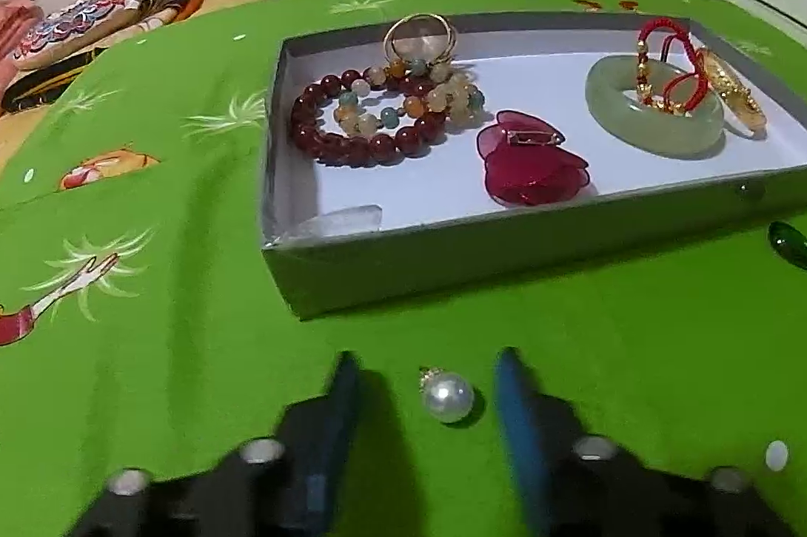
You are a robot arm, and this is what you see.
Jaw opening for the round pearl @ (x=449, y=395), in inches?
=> 0.6 in
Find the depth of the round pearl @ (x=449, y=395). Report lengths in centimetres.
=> 11.6 cm
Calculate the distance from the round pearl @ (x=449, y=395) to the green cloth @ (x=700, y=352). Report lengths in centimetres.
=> 8.6 cm
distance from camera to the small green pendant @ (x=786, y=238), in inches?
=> 6.2 in
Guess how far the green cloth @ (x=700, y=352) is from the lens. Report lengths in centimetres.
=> 13.1 cm
